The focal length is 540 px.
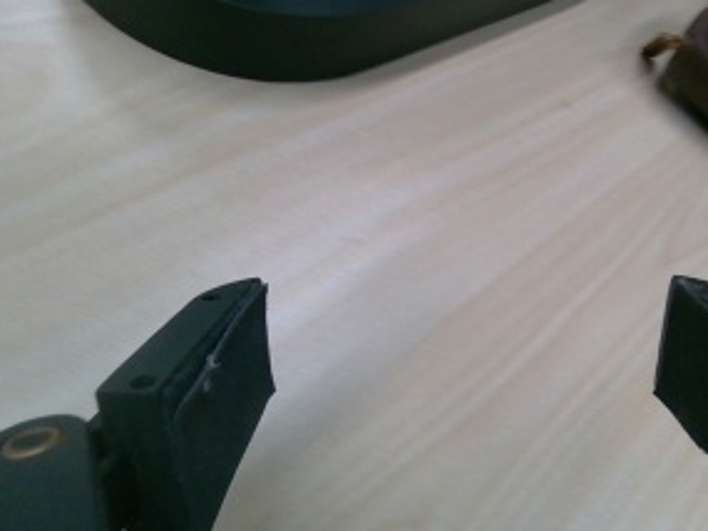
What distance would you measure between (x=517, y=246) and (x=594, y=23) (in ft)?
0.513

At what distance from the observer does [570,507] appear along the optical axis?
0.493 feet

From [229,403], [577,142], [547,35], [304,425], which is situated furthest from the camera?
[547,35]

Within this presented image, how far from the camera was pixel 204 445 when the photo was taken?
0.246 ft

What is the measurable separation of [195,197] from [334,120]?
0.191 ft

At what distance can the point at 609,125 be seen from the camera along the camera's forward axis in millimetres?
234

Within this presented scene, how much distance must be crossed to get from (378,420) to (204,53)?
5.24 inches

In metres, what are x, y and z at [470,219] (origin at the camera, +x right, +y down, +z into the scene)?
(0.042, -0.016, 0.190)

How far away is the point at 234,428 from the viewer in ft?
0.277

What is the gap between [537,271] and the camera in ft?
0.613

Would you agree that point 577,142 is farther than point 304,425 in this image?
Yes

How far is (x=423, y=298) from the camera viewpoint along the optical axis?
17.2cm

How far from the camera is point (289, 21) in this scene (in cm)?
17.6

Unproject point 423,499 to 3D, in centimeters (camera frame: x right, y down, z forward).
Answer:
(1.9, 6.4, 14.3)

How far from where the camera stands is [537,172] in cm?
20.9

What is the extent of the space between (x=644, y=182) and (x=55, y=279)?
219 mm

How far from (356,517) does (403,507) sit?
13mm

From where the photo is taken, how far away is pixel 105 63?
0.609 feet

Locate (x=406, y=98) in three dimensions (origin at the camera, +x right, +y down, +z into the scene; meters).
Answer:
(0.021, -0.065, 0.211)

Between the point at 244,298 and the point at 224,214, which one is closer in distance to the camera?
the point at 244,298

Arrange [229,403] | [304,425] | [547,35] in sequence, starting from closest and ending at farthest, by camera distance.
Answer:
[229,403], [304,425], [547,35]
